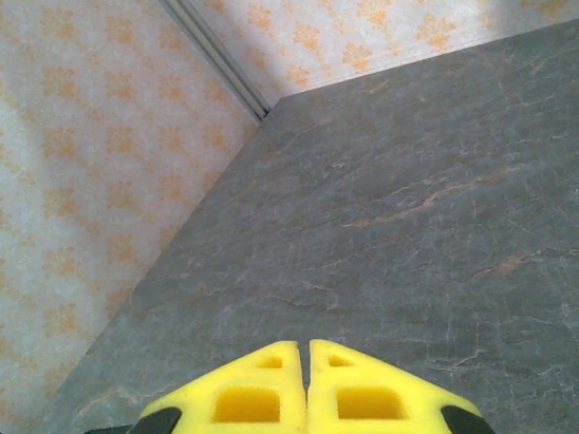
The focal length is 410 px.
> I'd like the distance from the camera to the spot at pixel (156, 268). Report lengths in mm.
666
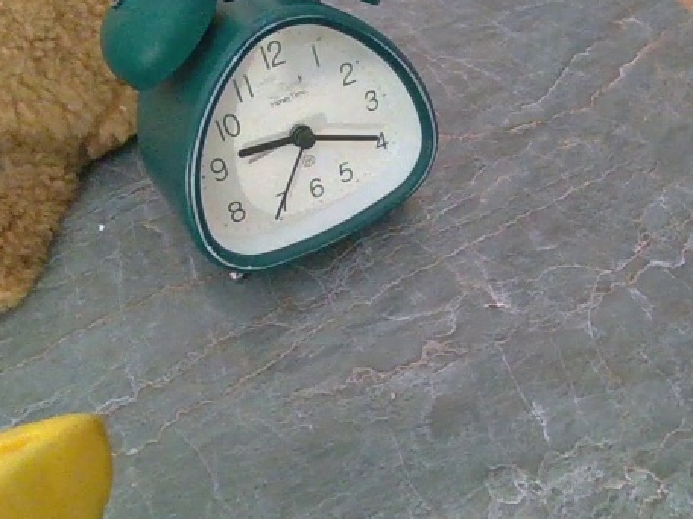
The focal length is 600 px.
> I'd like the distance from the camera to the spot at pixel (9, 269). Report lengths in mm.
204
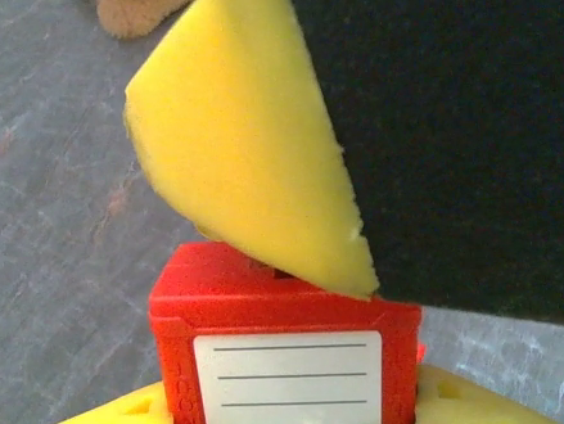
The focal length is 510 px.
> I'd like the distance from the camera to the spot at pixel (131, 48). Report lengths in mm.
372
